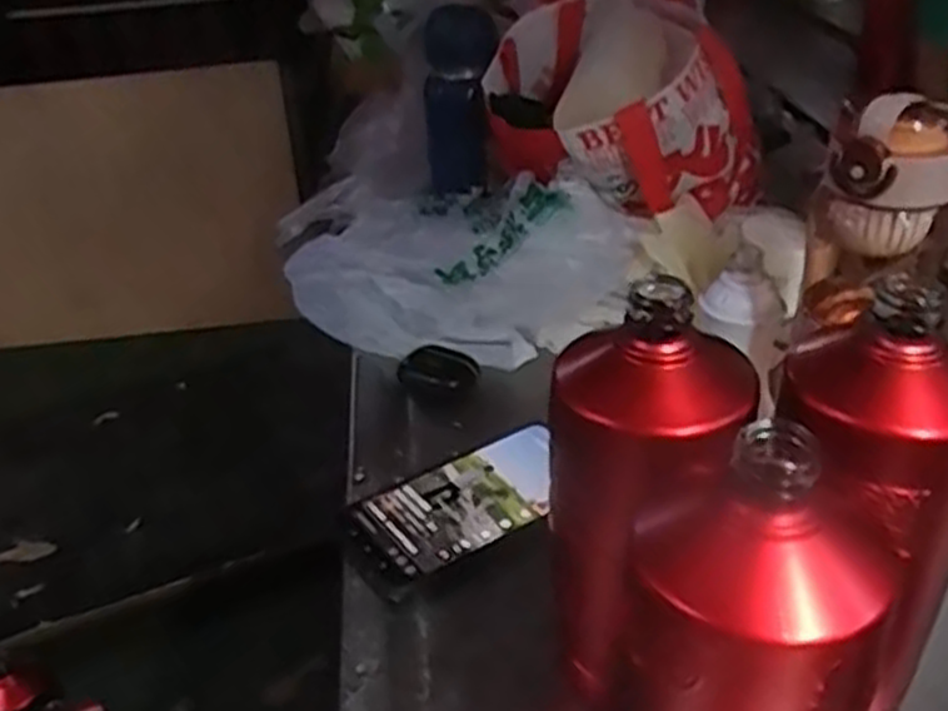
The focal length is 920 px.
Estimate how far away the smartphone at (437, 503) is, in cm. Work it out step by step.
Edge pixels: (350, 534), (548, 444)
Physical size across the line of sight ≈ 13.6 cm
Size in pixels = √((548 − 350)² + (534 − 444)²) = 217 px
Distance = focal length × physical size ÷ size in pixels = 920 × 13.6 ÷ 217 = 57.7 cm
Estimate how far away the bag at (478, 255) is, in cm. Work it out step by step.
Edge pixels: (285, 267), (630, 267)
Physical size across the line of sight ≈ 31.3 cm
Size in pixels = 630 − 285 = 345 px
Distance = focal length × physical size ÷ size in pixels = 920 × 31.3 ÷ 345 = 83.5 cm
